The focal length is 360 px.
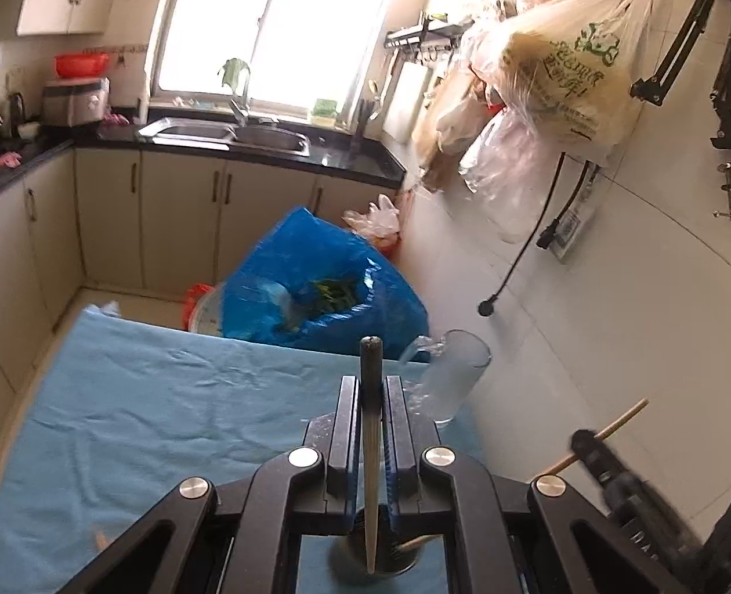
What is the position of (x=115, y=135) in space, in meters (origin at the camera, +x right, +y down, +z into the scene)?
(-1.063, -0.677, 1.119)

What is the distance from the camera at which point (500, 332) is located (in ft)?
2.33

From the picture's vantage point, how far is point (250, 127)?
134.9 centimetres

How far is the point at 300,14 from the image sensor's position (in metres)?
1.41

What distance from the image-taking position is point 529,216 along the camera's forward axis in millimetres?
615

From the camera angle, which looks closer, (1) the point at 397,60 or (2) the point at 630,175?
(2) the point at 630,175

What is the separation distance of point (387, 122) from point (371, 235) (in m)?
0.71

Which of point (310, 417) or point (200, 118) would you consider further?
point (200, 118)

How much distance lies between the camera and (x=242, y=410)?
1.552 ft

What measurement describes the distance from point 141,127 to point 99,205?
0.40 metres

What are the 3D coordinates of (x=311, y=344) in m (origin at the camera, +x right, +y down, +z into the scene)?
(-0.100, 0.088, 0.659)

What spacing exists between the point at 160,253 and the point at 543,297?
150.4 centimetres

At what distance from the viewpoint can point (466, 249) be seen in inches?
34.72

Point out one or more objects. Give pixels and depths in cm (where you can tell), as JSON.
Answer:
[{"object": "grey holder", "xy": [375, 562]}, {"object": "dark chopstick", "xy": [371, 446]}, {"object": "blue cloth", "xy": [143, 429], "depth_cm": 38.8}]

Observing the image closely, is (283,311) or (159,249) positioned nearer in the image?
(283,311)

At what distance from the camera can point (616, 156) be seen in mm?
439

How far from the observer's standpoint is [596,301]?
478 mm

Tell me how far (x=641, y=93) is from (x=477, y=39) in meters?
0.41
